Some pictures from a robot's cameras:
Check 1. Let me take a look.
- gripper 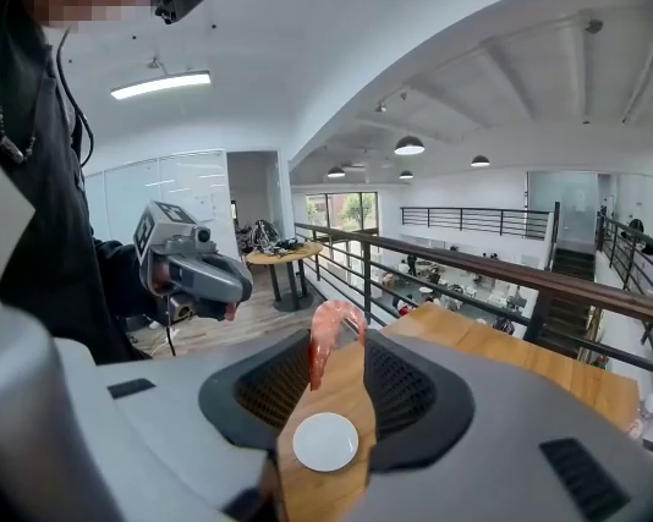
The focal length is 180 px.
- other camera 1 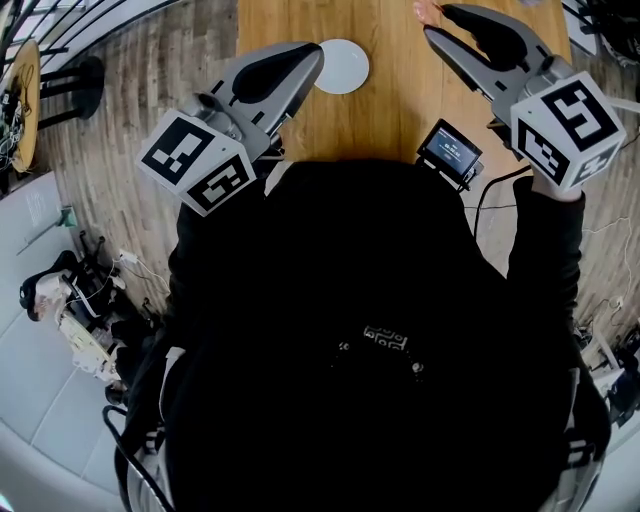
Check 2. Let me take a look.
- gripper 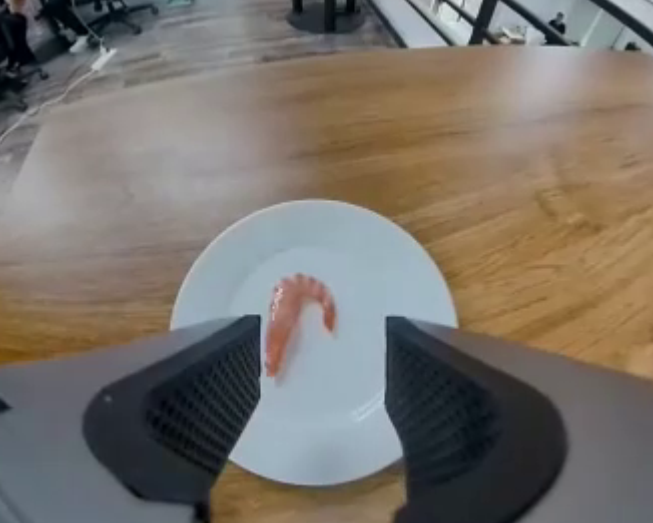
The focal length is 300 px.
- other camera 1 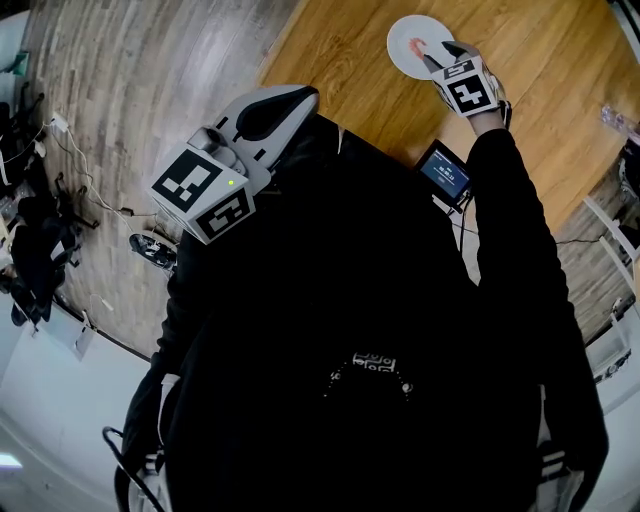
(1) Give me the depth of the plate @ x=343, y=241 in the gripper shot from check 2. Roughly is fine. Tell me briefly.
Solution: Roughly 0.2 metres.
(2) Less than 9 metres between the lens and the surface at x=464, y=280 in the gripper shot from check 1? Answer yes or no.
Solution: Yes.
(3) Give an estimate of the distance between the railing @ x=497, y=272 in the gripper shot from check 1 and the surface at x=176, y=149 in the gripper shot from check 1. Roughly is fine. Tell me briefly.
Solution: Around 3.7 metres.
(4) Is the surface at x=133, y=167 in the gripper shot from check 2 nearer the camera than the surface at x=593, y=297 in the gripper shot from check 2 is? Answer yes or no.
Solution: No.
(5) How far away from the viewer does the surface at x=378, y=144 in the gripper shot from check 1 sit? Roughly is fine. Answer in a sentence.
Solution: Its depth is about 5.0 metres.
